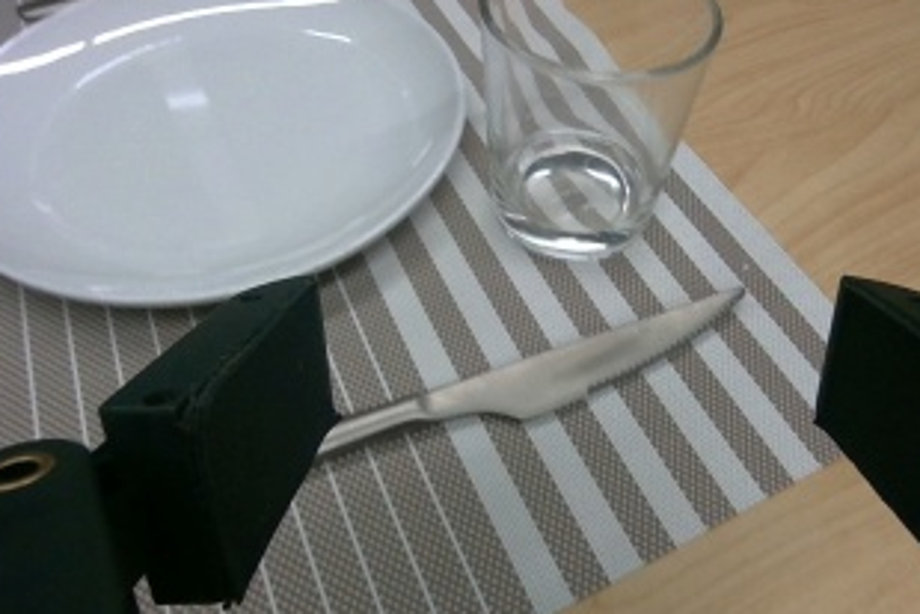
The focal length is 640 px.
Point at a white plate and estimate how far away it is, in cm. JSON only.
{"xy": [203, 131], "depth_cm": 27.1}
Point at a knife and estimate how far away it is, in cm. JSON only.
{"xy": [520, 390], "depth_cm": 21.0}
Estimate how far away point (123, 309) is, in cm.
22.3
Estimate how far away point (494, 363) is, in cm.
22.0
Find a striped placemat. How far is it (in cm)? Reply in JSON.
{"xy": [482, 520], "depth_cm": 19.0}
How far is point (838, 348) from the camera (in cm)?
9.7
